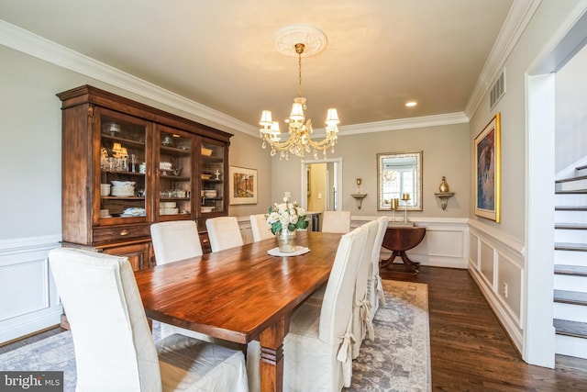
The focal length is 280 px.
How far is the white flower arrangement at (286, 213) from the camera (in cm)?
230.7
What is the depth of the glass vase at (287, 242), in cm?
238.1
